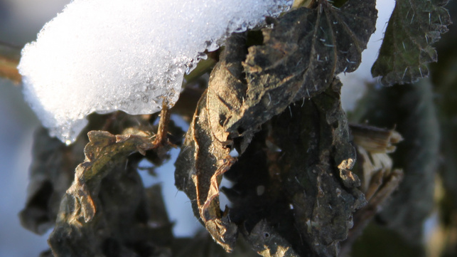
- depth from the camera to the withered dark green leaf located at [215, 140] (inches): 5.3
